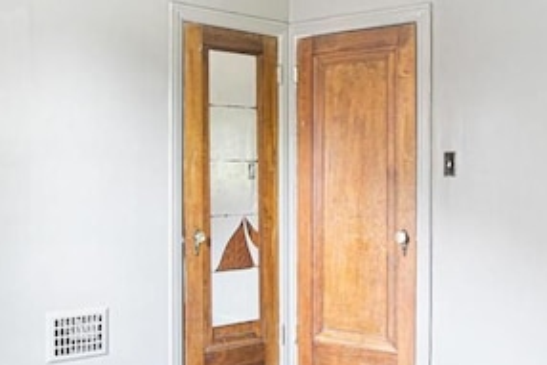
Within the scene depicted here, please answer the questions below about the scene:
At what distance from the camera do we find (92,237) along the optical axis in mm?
3729

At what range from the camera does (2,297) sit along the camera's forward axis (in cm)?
347

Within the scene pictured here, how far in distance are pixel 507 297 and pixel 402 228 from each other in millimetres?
765

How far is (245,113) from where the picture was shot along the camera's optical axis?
4282 mm

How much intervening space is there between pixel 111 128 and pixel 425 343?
6.82 feet

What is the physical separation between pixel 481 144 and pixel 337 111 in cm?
99

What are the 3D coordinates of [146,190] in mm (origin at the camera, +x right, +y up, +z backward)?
(-691, -41, -3900)

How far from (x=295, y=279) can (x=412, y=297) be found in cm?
81

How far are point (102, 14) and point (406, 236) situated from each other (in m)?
2.05

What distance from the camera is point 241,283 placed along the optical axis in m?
4.28

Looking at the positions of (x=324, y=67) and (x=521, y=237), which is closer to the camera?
(x=521, y=237)

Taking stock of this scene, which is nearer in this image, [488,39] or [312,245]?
[488,39]

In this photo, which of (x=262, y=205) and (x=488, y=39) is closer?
(x=488, y=39)

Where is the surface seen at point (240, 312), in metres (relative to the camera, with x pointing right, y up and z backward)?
(-0.19, -0.78, -4.26)

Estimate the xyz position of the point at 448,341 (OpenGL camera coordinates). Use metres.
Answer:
(0.95, -0.86, -3.75)

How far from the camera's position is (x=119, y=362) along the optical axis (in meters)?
3.82

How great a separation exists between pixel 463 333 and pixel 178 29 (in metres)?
2.30

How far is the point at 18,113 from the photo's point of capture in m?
3.51

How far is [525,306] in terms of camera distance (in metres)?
3.33

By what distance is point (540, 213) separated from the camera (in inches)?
128

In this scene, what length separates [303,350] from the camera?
14.4 ft
